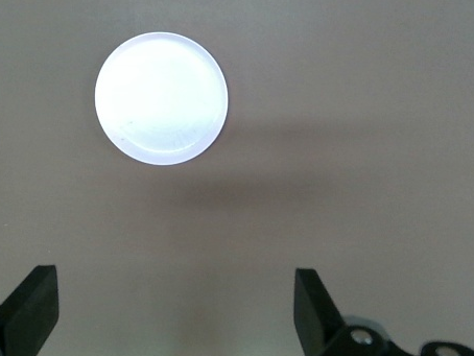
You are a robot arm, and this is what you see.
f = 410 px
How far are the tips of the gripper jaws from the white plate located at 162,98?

422 millimeters.

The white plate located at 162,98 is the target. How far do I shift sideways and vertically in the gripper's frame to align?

Left: 47 millimeters and up: 58 millimeters.

